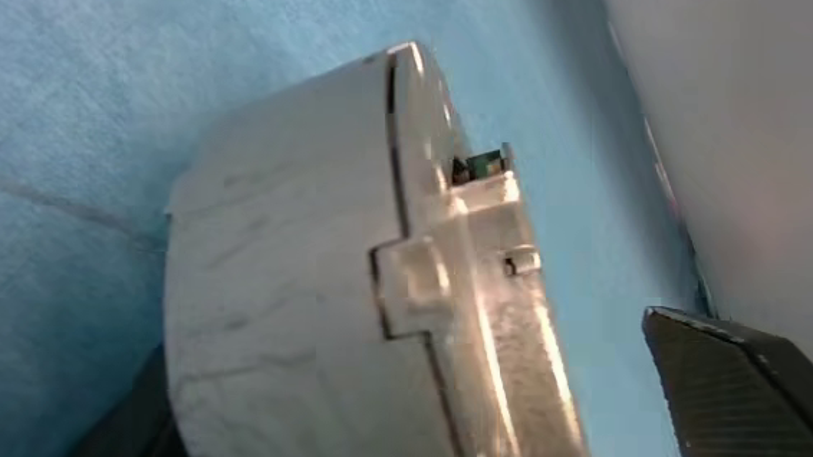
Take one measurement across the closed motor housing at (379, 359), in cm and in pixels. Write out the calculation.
Physical span ≈ 4.6 cm
Edges: (174, 411), (550, 316)
Apparent span = sqrt((550 - 174)^2 + (411 - 316)^2) = 388 px
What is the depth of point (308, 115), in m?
0.07
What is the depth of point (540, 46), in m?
0.23
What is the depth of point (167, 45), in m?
0.10
